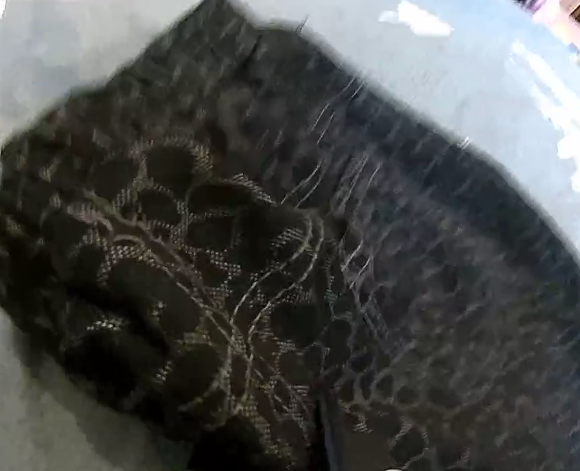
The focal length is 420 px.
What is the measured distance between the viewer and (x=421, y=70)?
0.325m

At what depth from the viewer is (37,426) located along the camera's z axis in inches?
4.18

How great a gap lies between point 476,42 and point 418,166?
0.315 metres

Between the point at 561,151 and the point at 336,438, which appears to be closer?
the point at 336,438

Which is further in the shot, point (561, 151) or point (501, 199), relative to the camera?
point (561, 151)

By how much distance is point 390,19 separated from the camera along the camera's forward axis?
34.5 centimetres

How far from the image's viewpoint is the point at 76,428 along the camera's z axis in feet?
0.366

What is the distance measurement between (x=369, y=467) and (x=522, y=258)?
0.189 meters

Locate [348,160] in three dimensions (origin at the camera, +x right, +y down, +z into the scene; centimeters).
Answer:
(2.9, -3.8, 20.5)

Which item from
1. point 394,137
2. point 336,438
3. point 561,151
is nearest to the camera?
point 336,438

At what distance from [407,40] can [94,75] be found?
10.68 inches

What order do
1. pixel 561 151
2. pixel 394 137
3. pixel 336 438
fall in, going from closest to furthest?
pixel 336 438 → pixel 394 137 → pixel 561 151

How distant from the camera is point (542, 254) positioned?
219 mm

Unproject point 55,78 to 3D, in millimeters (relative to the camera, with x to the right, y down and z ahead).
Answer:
(-117, -84, 178)

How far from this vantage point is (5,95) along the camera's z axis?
0.161 metres

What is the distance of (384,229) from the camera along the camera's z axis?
19.4 cm

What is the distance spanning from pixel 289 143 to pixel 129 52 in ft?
0.353

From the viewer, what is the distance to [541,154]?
1.201 ft

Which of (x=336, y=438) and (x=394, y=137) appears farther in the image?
(x=394, y=137)

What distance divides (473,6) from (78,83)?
503 millimetres

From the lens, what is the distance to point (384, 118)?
0.740 feet

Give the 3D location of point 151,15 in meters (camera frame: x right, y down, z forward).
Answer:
(-0.085, -0.140, 0.225)

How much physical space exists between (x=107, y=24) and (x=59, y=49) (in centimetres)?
3.5
